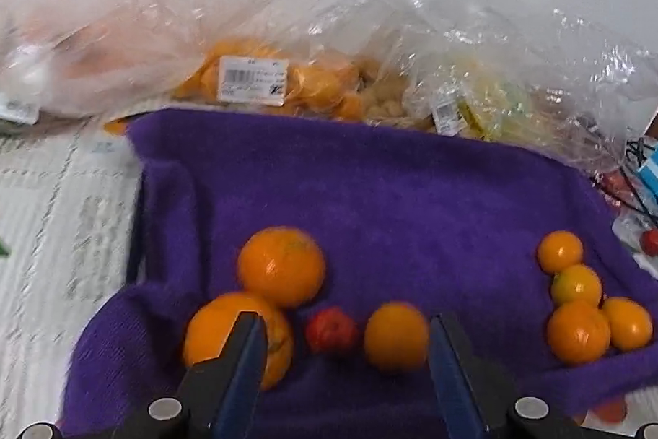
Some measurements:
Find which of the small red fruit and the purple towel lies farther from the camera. the purple towel
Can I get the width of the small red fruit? 2.5 centimetres
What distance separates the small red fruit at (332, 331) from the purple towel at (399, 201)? 13.3 centimetres
